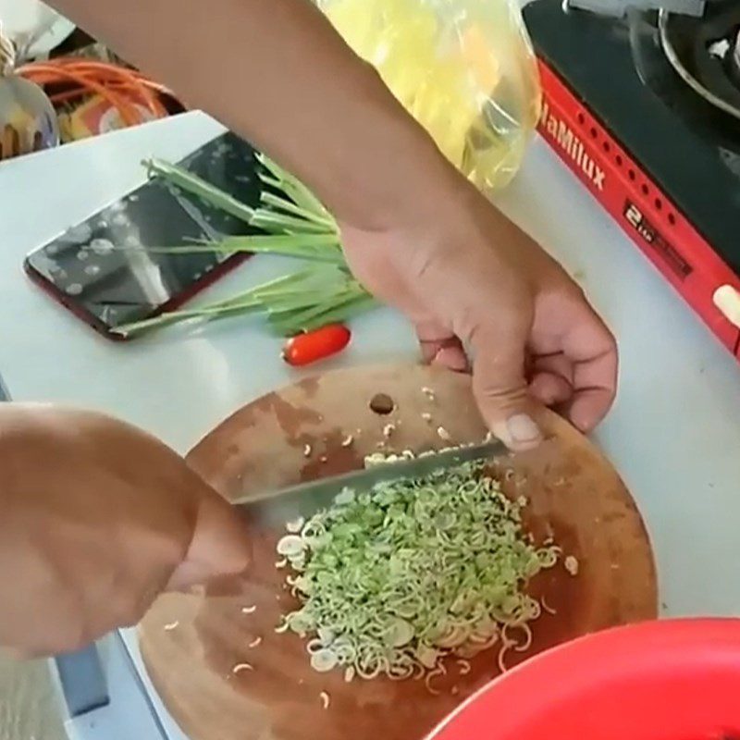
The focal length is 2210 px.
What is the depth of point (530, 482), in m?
1.231
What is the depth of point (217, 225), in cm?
136.8
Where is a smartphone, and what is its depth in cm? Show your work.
Location: (139, 224)
Endpoints: (61, 303), (255, 172)
Span in the image = √((255 - 61)² + (303 - 172)²) = 234 px
Physical span ≈ 14.3 cm
Distance = focal length · physical span / span in the image = 2210 · 14.3 / 234 = 135.1 cm
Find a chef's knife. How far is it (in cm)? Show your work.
Location: (353, 481)
Endpoints: (246, 512), (501, 444)
Span in the image = √((501 - 246)² + (512 - 444)²) = 264 px
Physical span ≈ 14.5 cm
Distance = focal length · physical span / span in the image = 2210 · 14.5 / 264 = 121.4 cm
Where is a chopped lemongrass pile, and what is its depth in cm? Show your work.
Location: (413, 577)
Endpoints: (277, 627), (555, 547)
Span in the image = √((555 - 277)² + (627 - 547)²) = 289 px
Physical span ≈ 15.5 cm
Distance = focal length · physical span / span in the image = 2210 · 15.5 / 289 = 118.5 cm
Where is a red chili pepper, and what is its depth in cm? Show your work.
Location: (316, 344)
Endpoints: (283, 357), (350, 332)
Span in the image = √((350 - 283)² + (357 - 332)²) = 72 px
Physical span ≈ 4.2 cm
Distance = focal length · physical span / span in the image = 2210 · 4.2 / 72 = 128.9 cm
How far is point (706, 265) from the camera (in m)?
1.282
